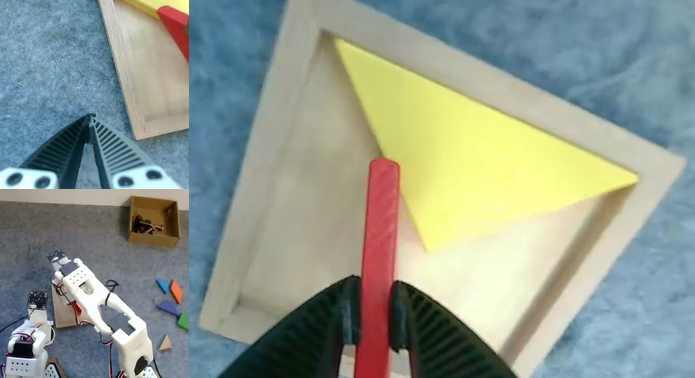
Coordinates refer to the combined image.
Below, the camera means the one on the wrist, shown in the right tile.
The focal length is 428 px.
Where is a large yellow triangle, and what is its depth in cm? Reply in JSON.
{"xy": [467, 164], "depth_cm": 12.4}
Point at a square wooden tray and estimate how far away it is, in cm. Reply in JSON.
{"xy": [257, 191], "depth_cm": 13.2}
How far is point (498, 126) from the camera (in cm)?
12.0
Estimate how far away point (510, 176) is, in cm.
12.6
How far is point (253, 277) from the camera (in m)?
0.152
